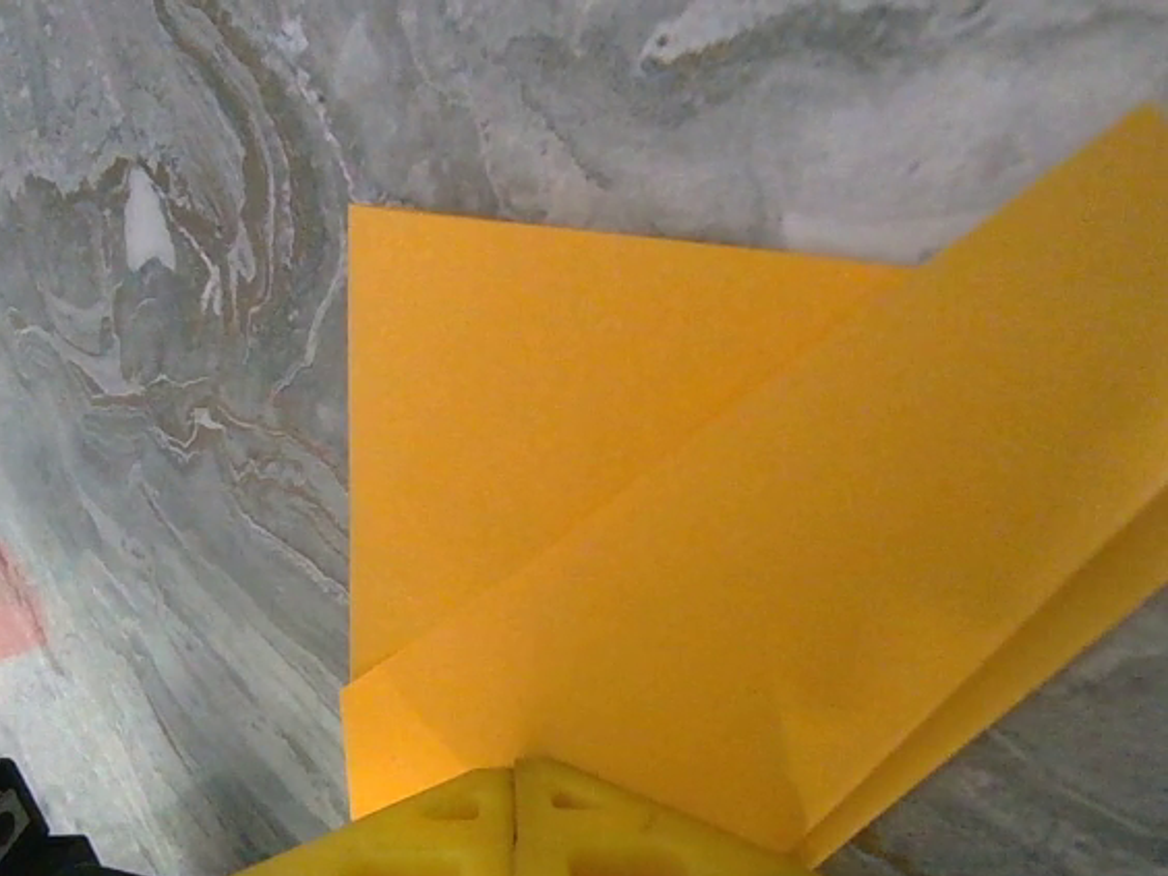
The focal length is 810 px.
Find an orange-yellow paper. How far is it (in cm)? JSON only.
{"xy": [779, 622], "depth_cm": 6.6}
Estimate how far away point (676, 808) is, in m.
0.077
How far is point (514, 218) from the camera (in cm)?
8.1
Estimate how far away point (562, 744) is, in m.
0.087
